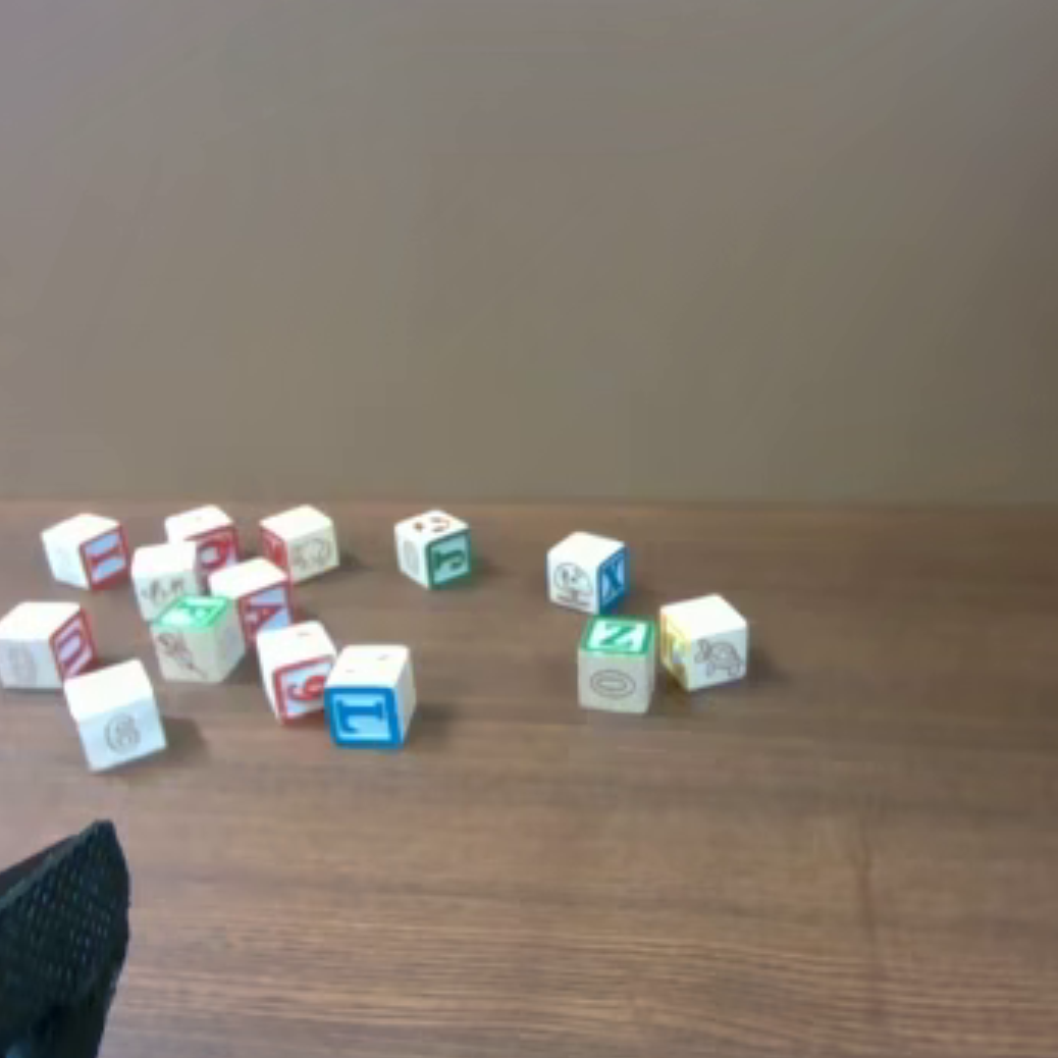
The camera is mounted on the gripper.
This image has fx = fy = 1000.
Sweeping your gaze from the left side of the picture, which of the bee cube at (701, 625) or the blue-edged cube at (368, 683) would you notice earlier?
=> the blue-edged cube
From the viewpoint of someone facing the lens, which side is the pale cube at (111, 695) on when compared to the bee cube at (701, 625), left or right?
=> right
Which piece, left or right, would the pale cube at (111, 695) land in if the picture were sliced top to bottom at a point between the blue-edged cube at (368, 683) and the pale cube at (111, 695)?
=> left
